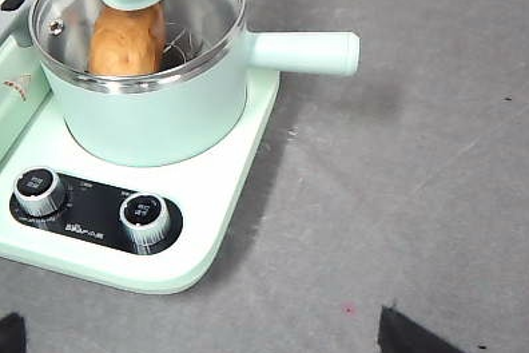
Determine whether the orange-brown potato lies to the right or left of the gripper in image coordinates. Answer: Left.
Down or up in the image: which way moves the gripper away from the orange-brown potato? Answer: Down.
